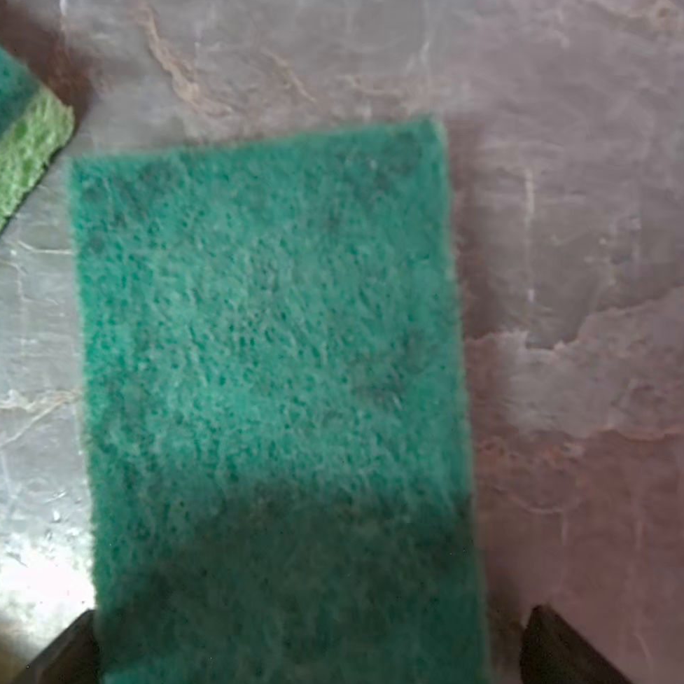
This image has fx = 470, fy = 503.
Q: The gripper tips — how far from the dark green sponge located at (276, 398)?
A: 1.9 inches.
